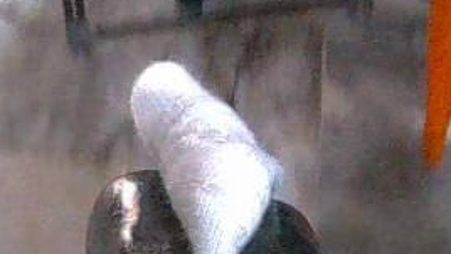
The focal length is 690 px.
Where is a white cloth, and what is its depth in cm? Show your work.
Location: (199, 162)
Edge pixels: (174, 207), (277, 167)
Apparent size = sqrt((277 - 174)^2 + (207 - 167)^2) = 110 px
Real size ≈ 1.2 cm
Depth = focal length * real size / apparent size = 690 * 1.2 / 110 = 7.5 cm
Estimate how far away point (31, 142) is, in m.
1.13
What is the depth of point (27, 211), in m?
1.02
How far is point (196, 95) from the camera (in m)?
0.08
